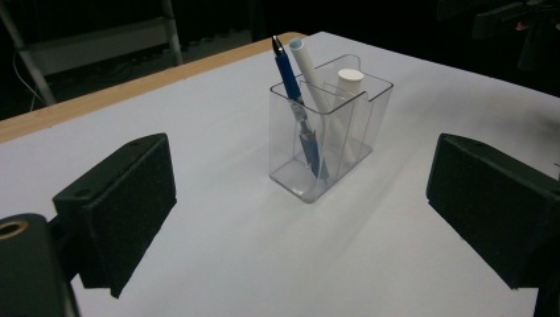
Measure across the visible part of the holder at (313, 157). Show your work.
Actual size ≈ 14.6 cm
Edge pixels: (270, 164), (370, 76)
Size in pixels = √((370 − 270)² + (164 − 76)²) = 133 px
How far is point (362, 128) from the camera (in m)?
0.286
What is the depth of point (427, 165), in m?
0.332
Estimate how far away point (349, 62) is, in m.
0.314
